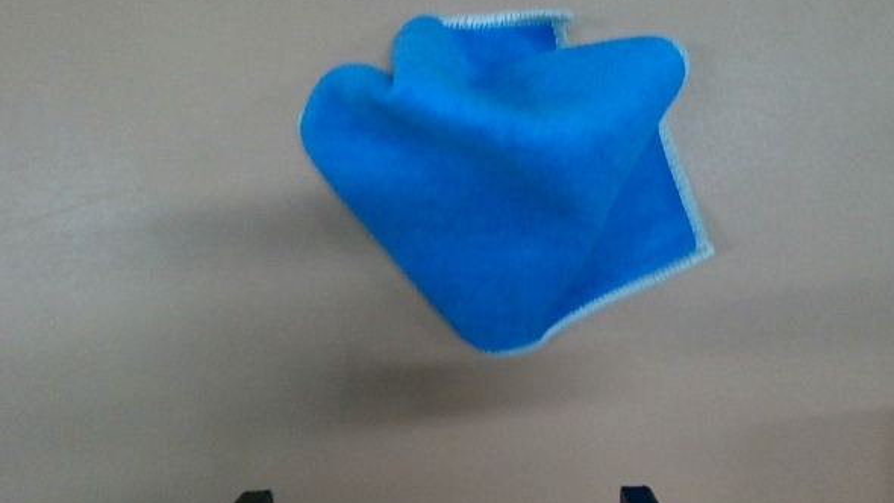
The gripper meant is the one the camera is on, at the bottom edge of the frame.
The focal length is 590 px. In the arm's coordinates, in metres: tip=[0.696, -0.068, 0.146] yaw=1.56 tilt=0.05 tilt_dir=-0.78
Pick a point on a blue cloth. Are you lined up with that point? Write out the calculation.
Blue cloth: at (509, 165)
Going straight down, the gripper lands at: (475, 353)
Gap right in the picture ≈ 0.019 m
Gap up in the picture ≈ 0.093 m
Picture right, in the arm's axes = (cos(yaw), sin(yaw)) = (cos(1.56), sin(1.56)) = (0.011, 1.000)
Picture up, in the arm's axes = (-sin(yaw), cos(yaw)) = (-1.000, 0.011)
Move = gap right × picture right + gap up × picture up = 0.019 × (0.011, 1.000) + 0.093 × (-1.000, 0.011) = (-0.093, 0.020) m
Target = tip + move = (0.696, -0.068) + (-0.093, 0.020) = (0.603, -0.048) m
Length of the move = √((-0.093)² + 0.020²) = 0.095 m
Lined up (within 0.02 m)? 0.095 ≥ 0.02, so no
